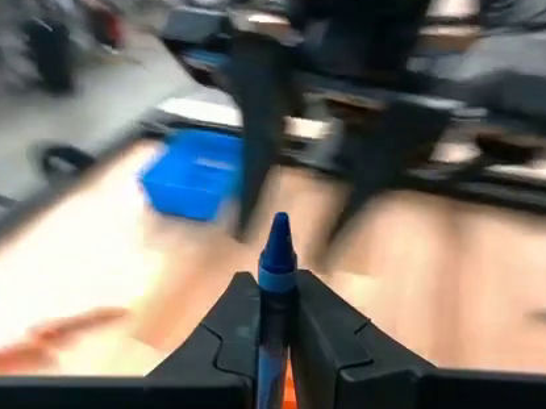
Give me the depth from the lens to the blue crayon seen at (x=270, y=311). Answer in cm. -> About 9.0 cm.
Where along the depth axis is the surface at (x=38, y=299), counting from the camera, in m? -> About 0.430 m.
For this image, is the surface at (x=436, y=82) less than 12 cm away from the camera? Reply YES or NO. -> NO.
